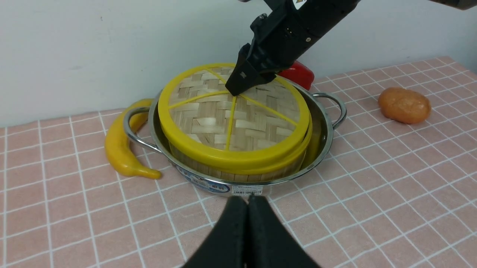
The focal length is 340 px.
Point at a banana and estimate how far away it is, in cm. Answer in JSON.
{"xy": [125, 163], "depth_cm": 47.9}
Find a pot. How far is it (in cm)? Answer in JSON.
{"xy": [221, 187], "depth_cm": 42.6}
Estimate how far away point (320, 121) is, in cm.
53.2
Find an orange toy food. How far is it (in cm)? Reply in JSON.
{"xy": [404, 105], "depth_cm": 62.8}
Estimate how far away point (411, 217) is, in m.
0.49
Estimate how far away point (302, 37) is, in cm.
35.4
